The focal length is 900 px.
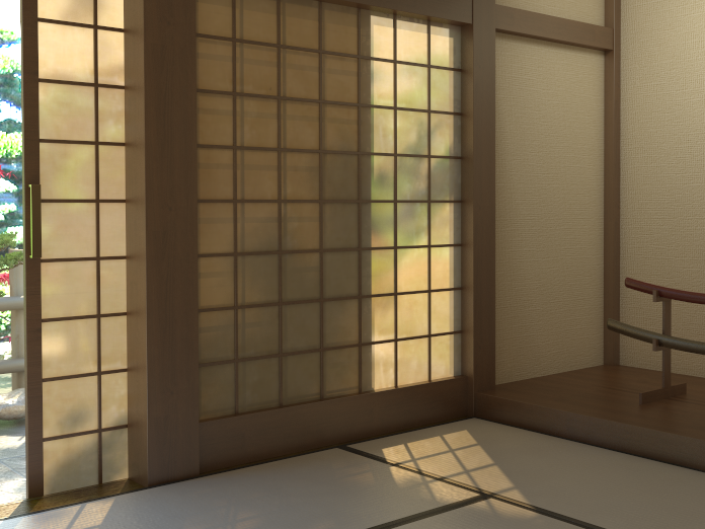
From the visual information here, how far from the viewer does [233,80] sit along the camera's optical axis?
4.14 metres

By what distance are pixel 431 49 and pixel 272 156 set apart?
1248 mm

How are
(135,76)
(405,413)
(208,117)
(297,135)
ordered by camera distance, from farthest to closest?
(405,413), (297,135), (208,117), (135,76)

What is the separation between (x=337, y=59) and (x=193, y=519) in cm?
235

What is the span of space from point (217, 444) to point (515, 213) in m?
2.36

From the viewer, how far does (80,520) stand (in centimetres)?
344

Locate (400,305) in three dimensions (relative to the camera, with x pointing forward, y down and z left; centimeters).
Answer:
(490, 22, -26)

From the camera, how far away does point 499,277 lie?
5.39 meters

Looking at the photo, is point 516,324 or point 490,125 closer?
point 490,125

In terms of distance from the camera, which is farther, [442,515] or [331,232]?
[331,232]

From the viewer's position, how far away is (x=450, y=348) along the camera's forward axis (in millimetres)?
5163

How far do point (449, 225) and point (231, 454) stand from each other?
1.82 meters

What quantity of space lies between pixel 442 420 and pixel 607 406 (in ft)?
2.93

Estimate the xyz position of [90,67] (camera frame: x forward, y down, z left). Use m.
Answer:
(3.81, -0.85, 1.13)

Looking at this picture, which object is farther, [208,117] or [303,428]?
[303,428]

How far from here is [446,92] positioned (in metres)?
5.05

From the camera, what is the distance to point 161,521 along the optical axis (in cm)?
343

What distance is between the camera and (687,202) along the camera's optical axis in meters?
5.66

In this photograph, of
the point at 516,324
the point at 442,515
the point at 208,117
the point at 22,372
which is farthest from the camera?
the point at 22,372

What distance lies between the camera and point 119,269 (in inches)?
155

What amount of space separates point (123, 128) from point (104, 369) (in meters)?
1.06

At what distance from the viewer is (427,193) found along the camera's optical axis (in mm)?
4994

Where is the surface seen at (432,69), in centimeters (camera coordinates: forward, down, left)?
(497, -109, -44)
